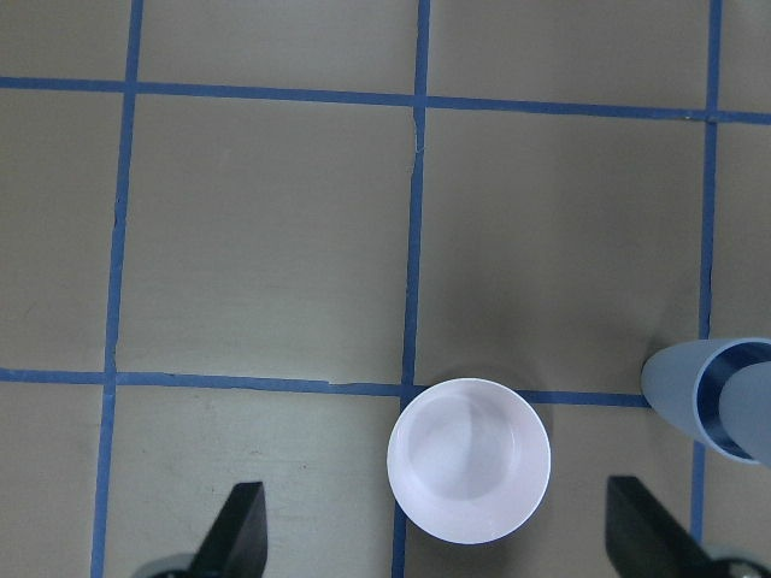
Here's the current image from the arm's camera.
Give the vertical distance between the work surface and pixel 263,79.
~0.0 centimetres.
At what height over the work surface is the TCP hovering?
~29.1 centimetres.
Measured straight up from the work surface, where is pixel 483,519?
~2.5 centimetres.
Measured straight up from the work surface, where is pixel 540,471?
~4.2 centimetres.
